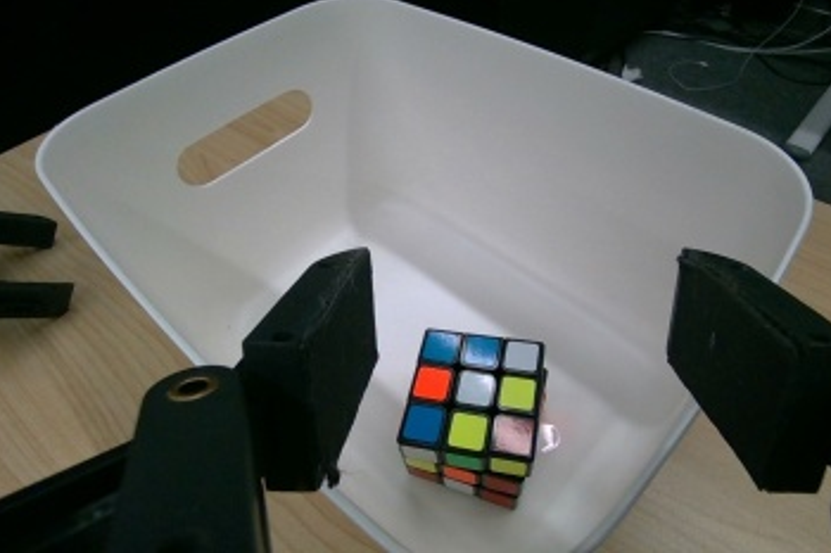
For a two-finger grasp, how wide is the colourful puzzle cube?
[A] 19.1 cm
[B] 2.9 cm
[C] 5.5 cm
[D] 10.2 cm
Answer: C
